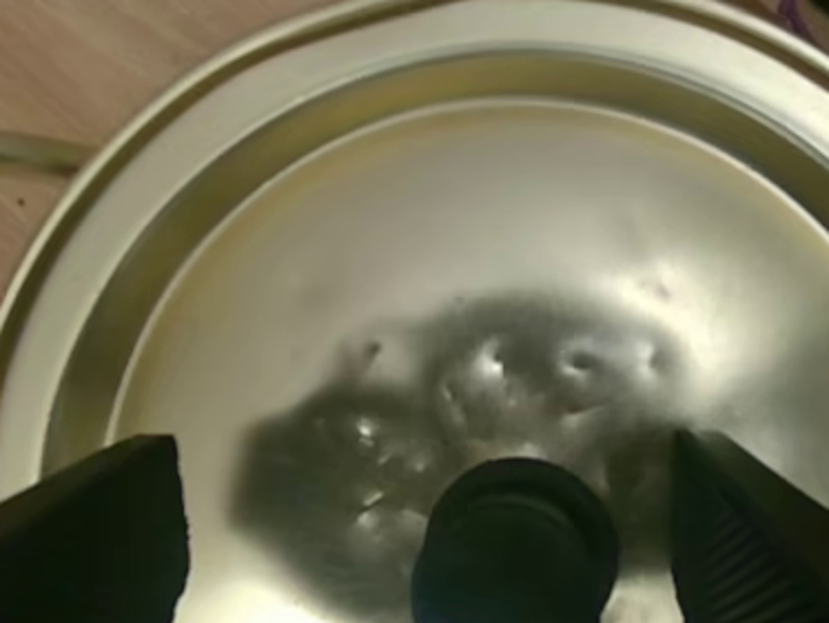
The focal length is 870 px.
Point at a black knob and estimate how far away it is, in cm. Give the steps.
Pixel: (515, 577)
Edge pixels: (421, 547), (604, 608)
Size in the image = √((604 − 421)² + (608 − 547)²) = 193 px
Real size ≈ 2.3 cm
Depth = focal length × real size ÷ size in the image = 870 × 2.3 ÷ 193 = 10.4 cm
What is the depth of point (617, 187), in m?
0.133
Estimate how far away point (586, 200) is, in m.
0.133
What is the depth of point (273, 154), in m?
0.132
